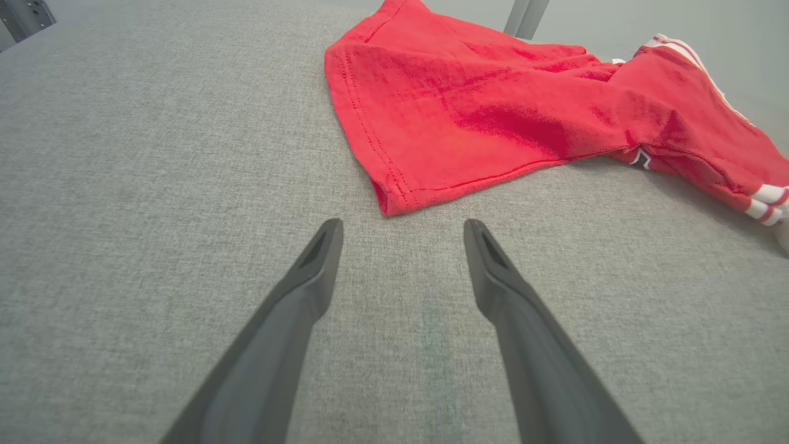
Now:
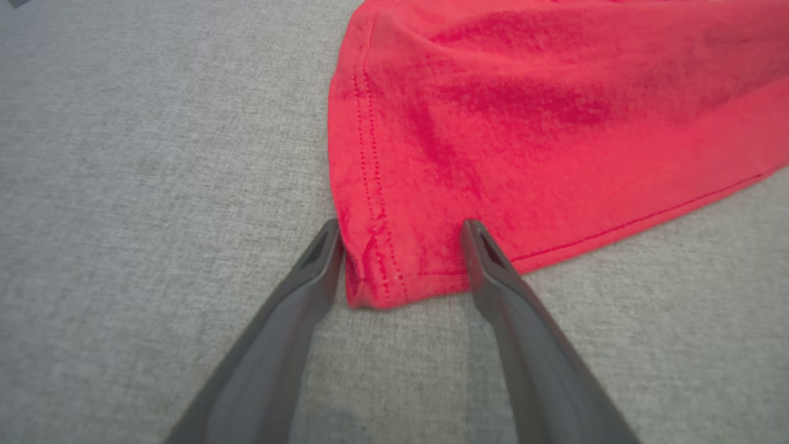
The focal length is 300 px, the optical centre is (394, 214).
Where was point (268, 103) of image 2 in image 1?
[221, 145]
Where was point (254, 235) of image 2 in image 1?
[208, 242]
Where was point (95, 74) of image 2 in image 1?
[77, 124]
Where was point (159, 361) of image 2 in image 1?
[137, 332]
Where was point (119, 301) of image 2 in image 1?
[106, 293]
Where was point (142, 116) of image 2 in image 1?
[119, 157]
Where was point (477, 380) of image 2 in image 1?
[366, 331]
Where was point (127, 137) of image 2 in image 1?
[107, 174]
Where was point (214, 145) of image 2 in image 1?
[178, 178]
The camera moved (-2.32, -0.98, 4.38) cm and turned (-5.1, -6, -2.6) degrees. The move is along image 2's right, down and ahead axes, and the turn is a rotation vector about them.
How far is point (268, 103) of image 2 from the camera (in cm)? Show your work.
Match in image 1: (221, 145)
Lens distortion: small
With the camera's turn undone = (221, 145) rotated by (5.1, 6, 2.6) degrees = (261, 114)
Disparity in y = 114 - 103 = 11 px
Pixels from centre = 114 - 214 = -100 px
Depth = (focal length * move down - pixels from centre * move ahead) / disparity = (300 * (-0.98) - (-100) * 4.38) / 11 = (-294 - (-438)) / 11 = 144 / 11 = 13.1 cm
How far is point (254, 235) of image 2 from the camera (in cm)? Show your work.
Match in image 1: (208, 242)
Lens distortion: small
With the camera's turn undone = (208, 242) rotated by (5.1, 6, 2.6) degrees = (249, 207)
Disparity in y = 207 - 235 = -28 px
Pixels from centre = 207 - 214 = -7 px
Depth = (focal length * move down - pixels from centre * move ahead) / disparity = (300 * (-0.98) - (-7) * 4.38) / (-28) = (-294 - (-30.66)) / (-28) = -263.34 / (-28) = 9.4 cm
